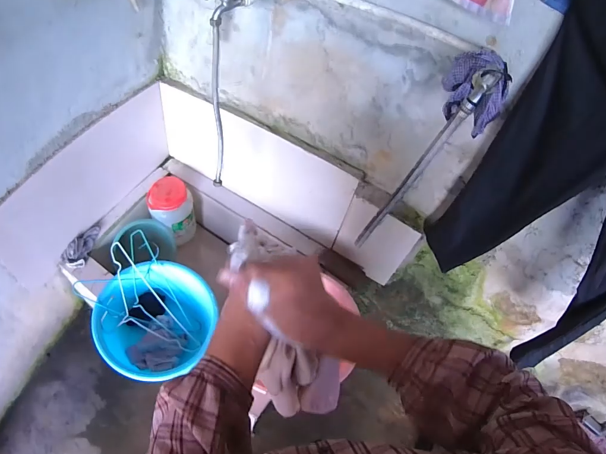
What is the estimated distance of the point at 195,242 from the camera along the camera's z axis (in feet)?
5.034

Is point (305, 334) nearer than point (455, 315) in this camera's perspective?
Yes

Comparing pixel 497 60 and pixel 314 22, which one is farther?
pixel 314 22

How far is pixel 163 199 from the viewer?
4.256ft

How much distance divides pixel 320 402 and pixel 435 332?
0.797 metres

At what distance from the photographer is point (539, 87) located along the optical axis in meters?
0.590

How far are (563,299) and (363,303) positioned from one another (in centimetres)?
82.4

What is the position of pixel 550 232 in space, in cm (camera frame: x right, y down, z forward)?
(64.8, 0.2, 79.9)

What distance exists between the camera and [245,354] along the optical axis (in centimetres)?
36.1

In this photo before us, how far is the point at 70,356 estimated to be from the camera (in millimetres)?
1224

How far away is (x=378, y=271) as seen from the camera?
1256 mm

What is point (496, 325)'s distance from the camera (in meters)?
1.100

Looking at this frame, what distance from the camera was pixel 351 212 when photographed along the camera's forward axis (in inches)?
44.45

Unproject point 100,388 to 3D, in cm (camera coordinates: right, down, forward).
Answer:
(-79.5, 62.2, 117.4)

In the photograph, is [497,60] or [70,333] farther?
[70,333]

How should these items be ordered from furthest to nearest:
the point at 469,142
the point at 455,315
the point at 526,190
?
the point at 455,315, the point at 469,142, the point at 526,190

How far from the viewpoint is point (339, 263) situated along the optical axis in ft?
4.325

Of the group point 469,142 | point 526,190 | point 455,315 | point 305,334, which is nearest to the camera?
point 305,334

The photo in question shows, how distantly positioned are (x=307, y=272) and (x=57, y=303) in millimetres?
1285

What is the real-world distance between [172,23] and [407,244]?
3.509ft

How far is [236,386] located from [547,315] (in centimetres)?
100.9

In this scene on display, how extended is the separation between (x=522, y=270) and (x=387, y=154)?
20.24 inches

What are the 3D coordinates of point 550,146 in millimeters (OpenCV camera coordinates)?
(508, -176, 614)
